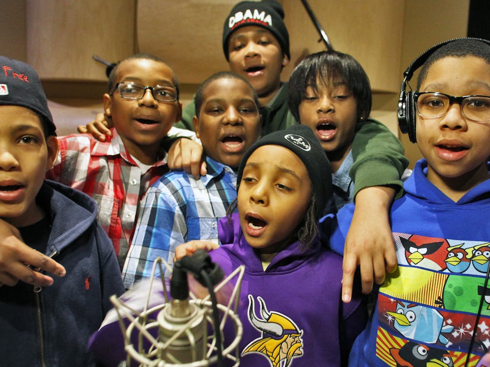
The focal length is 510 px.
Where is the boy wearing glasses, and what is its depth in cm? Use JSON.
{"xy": [126, 145], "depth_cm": 116.1}
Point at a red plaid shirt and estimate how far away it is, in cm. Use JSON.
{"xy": [106, 181], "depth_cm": 112.1}
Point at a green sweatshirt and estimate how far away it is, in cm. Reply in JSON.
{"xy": [363, 148], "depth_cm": 102.0}
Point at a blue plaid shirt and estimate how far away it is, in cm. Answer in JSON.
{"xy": [178, 216], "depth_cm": 99.5}
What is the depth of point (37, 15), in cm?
155.5
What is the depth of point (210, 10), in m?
1.555
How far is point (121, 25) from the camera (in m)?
1.596
